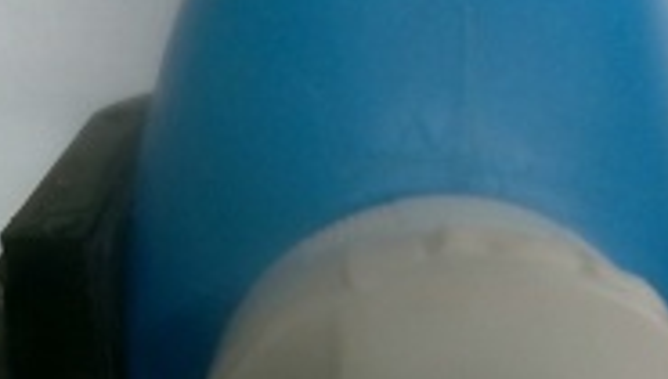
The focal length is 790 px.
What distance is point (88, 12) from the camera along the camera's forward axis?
1.135ft

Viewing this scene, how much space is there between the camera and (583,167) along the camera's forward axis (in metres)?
0.069

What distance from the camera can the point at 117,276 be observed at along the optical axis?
0.076m

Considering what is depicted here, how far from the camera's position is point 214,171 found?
0.229ft

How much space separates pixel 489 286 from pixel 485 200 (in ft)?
0.037

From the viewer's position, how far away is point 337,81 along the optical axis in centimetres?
6.7

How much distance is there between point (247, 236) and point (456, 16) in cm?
2.6

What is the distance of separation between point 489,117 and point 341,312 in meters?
0.023

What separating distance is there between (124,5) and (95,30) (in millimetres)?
18

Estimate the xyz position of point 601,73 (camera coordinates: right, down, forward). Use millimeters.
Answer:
(24, -11, 71)

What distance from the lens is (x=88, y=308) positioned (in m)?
0.072

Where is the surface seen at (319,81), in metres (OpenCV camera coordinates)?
(-0.001, -0.009, 0.067)

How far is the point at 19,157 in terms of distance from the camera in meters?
0.362

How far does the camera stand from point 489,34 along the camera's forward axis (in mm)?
68

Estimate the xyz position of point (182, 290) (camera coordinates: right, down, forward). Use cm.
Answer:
(-1.4, 0.9, 7.1)

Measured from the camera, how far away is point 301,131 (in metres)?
0.067
